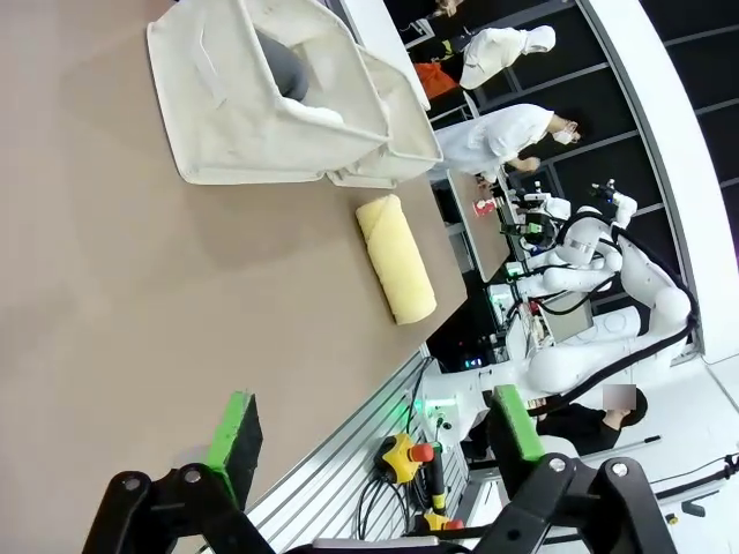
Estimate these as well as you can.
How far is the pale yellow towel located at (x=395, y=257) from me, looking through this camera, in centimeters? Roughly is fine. That's 67 centimeters.
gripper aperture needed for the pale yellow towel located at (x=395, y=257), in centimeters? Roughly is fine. About 8 centimeters, judging by the image.
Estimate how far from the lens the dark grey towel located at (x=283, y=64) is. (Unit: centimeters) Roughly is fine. The depth is 49 centimeters.
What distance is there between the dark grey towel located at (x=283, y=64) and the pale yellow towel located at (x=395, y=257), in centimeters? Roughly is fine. Just about 34 centimeters.
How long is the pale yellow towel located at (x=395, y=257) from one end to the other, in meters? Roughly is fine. It's 0.21 meters long.
